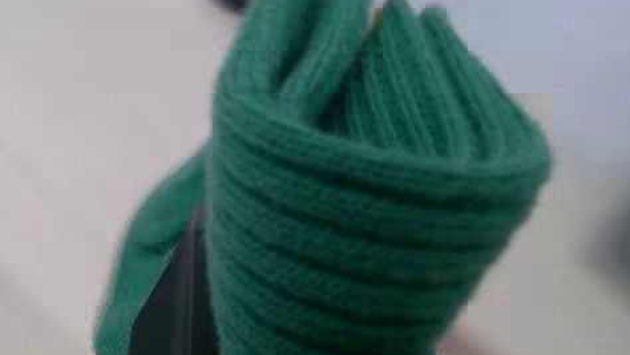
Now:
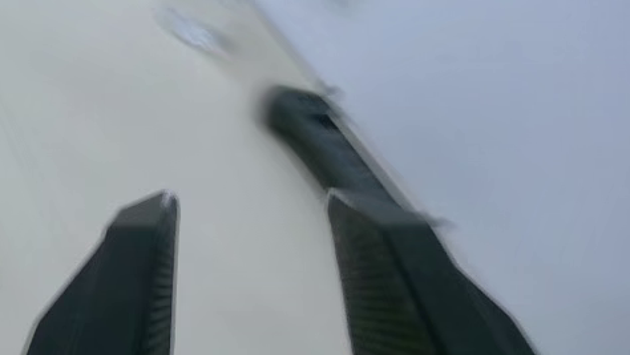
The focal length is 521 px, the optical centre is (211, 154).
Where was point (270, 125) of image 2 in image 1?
[228, 1]
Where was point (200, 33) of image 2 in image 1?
out of view
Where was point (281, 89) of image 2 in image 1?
out of view
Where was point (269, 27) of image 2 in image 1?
out of view
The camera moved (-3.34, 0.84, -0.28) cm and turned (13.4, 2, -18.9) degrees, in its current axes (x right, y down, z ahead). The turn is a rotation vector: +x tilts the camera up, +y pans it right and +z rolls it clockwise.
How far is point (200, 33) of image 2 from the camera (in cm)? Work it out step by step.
Match in image 1: out of view, so can't triangulate
Estimated depth: about 52.3 cm
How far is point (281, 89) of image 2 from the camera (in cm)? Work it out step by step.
Match in image 1: out of view, so can't triangulate
Estimated depth: about 51.6 cm
